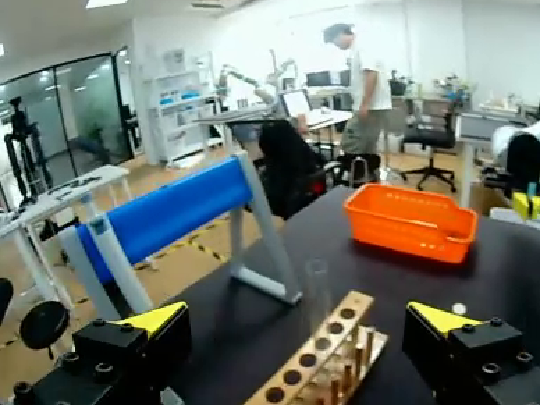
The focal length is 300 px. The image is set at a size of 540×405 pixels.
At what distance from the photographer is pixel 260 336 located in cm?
45.5

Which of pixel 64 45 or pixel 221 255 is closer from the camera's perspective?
pixel 221 255

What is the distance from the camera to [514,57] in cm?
305.0

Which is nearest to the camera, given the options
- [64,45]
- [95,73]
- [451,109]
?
[451,109]

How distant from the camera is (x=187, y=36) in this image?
175.84 inches

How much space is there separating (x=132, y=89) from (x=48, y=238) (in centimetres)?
290.4

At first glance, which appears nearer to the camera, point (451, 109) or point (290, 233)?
point (290, 233)

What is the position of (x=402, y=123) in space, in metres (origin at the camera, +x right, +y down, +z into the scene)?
(1.783, -1.080, 3.616)

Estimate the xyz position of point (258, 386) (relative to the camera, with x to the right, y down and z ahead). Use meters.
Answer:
(-0.022, 0.262, 0.365)

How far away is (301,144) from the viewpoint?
1408mm

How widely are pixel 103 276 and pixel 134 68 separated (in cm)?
498.9

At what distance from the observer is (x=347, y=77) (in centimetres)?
526.7

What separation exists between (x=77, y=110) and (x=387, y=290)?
597.5 cm

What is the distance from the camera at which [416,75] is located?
4.337 metres

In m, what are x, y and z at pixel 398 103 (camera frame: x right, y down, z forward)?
(1.374, -1.073, 2.852)

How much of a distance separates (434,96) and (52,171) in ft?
21.376

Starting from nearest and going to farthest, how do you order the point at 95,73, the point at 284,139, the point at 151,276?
the point at 284,139, the point at 151,276, the point at 95,73

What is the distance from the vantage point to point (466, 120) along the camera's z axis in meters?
1.867

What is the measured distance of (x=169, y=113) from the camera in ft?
14.445

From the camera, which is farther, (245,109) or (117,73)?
(117,73)

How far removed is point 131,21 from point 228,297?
499.3 centimetres

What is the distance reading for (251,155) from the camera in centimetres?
168.6

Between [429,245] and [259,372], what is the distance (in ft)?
1.348
